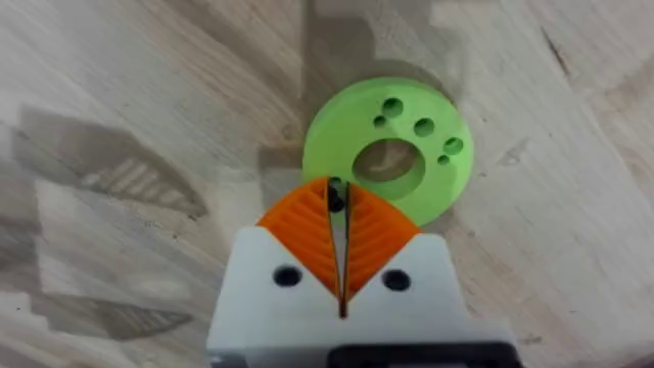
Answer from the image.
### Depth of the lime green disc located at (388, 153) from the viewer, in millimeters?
approximately 211 millimeters

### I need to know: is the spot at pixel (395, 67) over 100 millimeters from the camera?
yes

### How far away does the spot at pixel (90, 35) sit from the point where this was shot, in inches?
approximately 6.8 inches

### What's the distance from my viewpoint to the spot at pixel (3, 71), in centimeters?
approximately 18.1 centimeters

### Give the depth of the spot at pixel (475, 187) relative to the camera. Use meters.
approximately 0.222 meters

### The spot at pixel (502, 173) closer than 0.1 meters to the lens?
no

